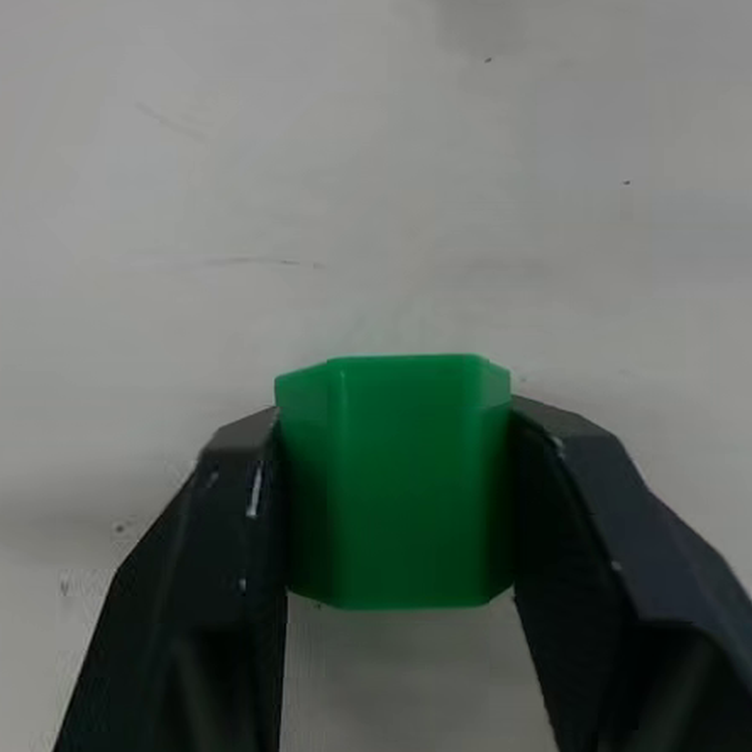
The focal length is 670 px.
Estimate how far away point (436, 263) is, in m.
0.107
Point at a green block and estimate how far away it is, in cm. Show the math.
Position in the image: (397, 439)
Edge pixels: (392, 358), (395, 607)
Span in the image = √((395 − 392)² + (607 − 358)²) = 249 px
True span ≈ 2.9 cm
Distance = focal length × true span / span in the image = 670 × 2.9 / 249 = 7.8 cm
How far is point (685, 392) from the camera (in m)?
0.103
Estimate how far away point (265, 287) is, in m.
0.106
